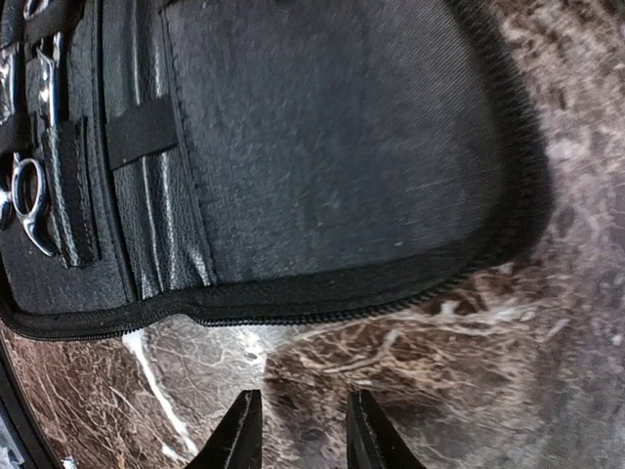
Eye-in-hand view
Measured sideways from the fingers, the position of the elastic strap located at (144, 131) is 5.1 centimetres left.
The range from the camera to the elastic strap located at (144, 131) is 9.5 centimetres.
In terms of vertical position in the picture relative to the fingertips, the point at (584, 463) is further down.
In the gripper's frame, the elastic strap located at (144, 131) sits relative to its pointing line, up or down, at 7.6 centimetres up.
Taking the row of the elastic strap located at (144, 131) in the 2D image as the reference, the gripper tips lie below it.
